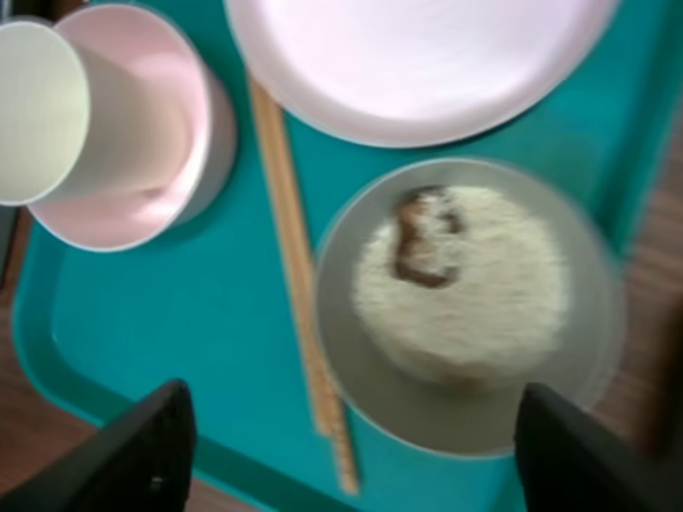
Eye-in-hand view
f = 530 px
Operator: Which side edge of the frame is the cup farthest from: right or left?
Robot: right
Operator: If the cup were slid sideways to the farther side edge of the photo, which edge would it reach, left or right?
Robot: right
